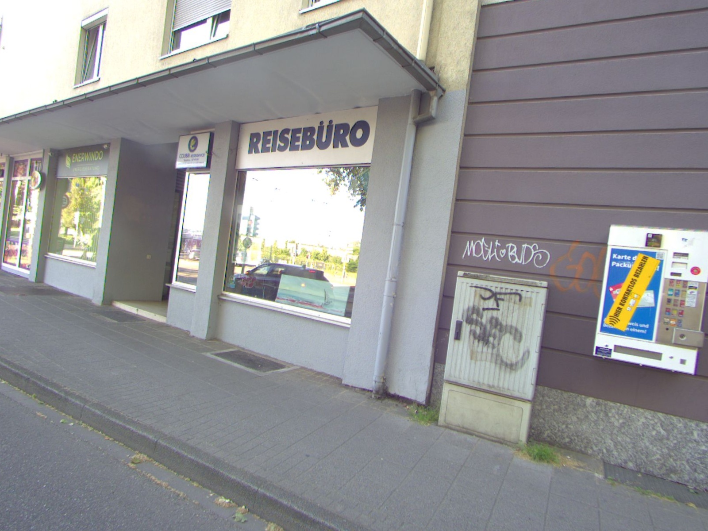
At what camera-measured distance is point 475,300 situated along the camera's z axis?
389cm

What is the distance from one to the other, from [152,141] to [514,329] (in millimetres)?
7485

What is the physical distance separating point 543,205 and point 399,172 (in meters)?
1.49

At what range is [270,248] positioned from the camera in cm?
895

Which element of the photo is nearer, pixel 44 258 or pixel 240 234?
pixel 240 234

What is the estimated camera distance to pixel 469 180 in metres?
4.33

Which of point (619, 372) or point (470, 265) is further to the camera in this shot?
point (470, 265)

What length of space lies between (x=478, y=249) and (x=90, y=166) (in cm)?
881

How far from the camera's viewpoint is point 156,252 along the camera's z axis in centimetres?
921

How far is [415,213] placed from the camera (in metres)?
4.54

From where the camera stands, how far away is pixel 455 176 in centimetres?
432

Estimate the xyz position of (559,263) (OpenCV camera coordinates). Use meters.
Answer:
(1.83, -0.02, 3.91)

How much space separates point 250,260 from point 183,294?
1.60 m

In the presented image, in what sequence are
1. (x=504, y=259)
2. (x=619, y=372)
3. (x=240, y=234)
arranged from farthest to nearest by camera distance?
1. (x=240, y=234)
2. (x=504, y=259)
3. (x=619, y=372)

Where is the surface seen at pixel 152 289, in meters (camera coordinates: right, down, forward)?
(-4.27, 0.48, 9.19)

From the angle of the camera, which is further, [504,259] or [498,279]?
[504,259]

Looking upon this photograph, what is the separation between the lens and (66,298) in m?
8.91

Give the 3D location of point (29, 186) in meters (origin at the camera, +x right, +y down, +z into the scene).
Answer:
(-8.69, -2.03, 11.66)

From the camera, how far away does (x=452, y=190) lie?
14.2 feet

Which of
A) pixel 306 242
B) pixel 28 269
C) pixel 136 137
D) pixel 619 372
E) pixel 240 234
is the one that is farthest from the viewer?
pixel 28 269

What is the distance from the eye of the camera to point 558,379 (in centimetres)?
383

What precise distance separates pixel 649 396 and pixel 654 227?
1.33 metres

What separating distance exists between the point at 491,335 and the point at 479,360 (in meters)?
0.24
